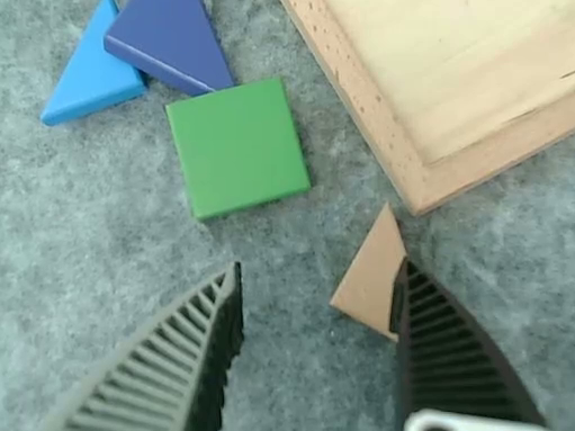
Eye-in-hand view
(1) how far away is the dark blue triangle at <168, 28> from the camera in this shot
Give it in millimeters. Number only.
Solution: 144
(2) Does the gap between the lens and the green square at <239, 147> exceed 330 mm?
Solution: no
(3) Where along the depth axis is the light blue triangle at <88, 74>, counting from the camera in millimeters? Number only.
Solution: 147
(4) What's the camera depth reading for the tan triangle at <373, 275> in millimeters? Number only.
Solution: 134
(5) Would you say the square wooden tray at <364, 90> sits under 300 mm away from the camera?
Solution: yes
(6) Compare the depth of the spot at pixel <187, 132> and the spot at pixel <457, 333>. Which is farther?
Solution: spot at pixel <187, 132>
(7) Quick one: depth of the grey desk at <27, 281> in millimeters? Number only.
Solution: 143
